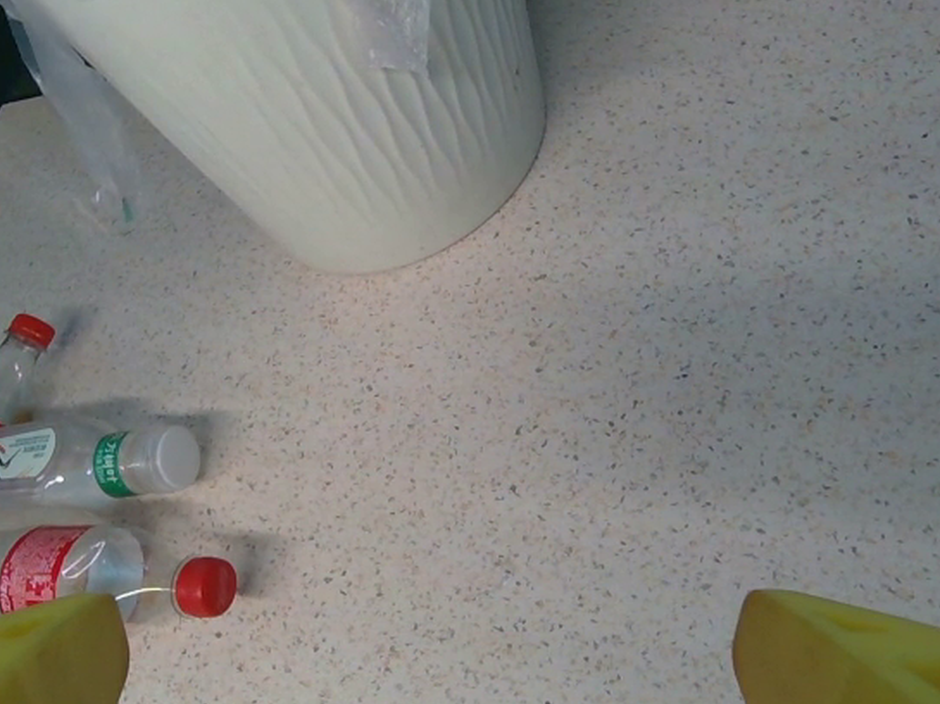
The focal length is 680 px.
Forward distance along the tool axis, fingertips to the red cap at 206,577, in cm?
19.2
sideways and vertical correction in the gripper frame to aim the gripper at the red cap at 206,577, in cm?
left by 11.0 and down by 17.0
